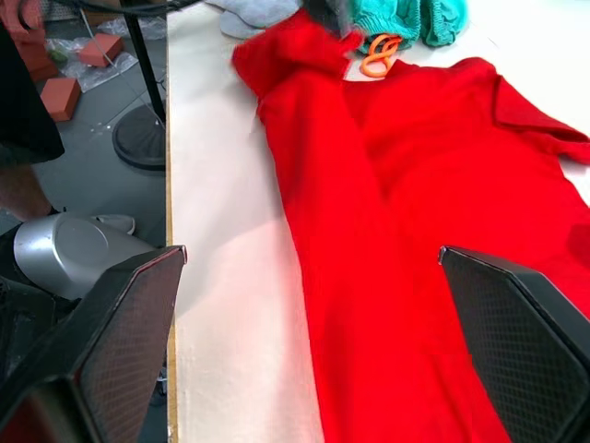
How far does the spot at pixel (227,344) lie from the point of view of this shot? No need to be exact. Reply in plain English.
19 cm or so.
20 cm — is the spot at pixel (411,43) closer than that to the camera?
no
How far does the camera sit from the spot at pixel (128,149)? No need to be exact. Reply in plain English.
Estimated at 115 cm.
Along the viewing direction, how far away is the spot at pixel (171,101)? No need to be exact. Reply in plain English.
32 cm.
